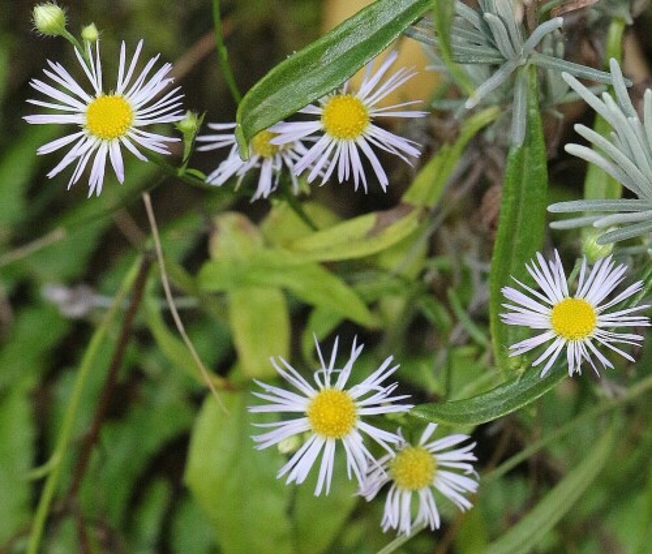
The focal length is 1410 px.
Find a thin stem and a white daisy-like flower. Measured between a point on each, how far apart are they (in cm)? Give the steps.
Thin stem: pixel (110, 376), depth: about 18.6 cm
White daisy-like flower: pixel (329, 416), depth: about 15.2 cm
Difference in the image plane: about 2.9 cm
Depth difference = 18.6 - 15.2 = 3.4 cm
Straight-line distance = sqrt(difference in the image plane^2 + depth difference^2) = sqrt(2.9^2 + 3.4^2) = 4.5 cm
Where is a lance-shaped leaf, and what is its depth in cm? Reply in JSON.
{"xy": [518, 222], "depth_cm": 15.2}
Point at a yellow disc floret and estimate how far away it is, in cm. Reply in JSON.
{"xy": [331, 413], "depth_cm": 15.2}
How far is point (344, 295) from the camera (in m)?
0.18
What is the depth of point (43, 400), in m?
0.22
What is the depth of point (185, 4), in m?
0.23
